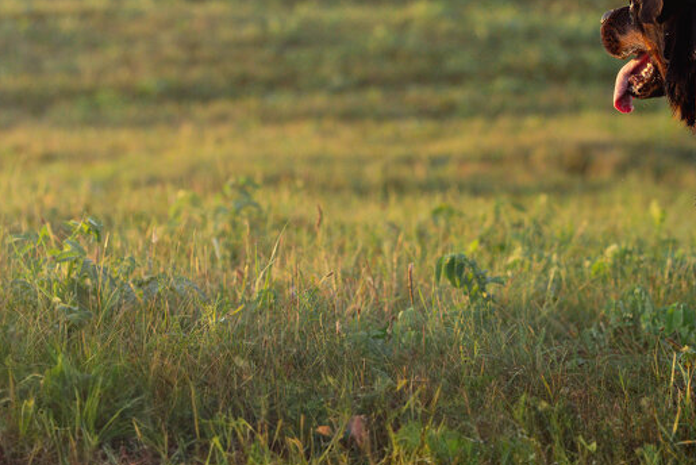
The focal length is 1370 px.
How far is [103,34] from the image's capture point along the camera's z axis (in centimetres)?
1705

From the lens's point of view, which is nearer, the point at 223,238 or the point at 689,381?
the point at 689,381

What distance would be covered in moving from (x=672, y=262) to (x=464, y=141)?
6.51 metres

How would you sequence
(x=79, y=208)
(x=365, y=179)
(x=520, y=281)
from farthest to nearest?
(x=365, y=179)
(x=79, y=208)
(x=520, y=281)

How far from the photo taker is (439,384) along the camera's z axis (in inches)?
180

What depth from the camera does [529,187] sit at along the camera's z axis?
11.2 metres

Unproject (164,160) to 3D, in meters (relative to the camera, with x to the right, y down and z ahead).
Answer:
(-1.50, -0.60, 11.45)

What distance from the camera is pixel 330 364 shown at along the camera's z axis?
4.78m

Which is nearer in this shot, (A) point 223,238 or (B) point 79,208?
(A) point 223,238

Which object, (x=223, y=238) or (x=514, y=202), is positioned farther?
(x=514, y=202)

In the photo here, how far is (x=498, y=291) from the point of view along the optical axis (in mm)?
5752

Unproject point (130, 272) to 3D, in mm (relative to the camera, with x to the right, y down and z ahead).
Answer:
(-842, 153, 5471)

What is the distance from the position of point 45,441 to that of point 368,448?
37.6 inches

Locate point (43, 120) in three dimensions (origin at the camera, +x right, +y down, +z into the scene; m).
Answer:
(-2.98, -1.11, 13.84)

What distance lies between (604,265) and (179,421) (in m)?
2.29

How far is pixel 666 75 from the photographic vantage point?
452 cm

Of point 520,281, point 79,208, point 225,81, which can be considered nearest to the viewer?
point 520,281

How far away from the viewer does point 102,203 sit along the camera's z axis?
9044 mm

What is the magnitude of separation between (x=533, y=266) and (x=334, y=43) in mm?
11138

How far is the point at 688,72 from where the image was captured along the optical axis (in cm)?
450

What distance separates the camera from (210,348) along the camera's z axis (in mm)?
4710

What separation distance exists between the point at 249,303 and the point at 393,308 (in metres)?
0.60

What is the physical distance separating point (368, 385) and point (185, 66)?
11.7 m
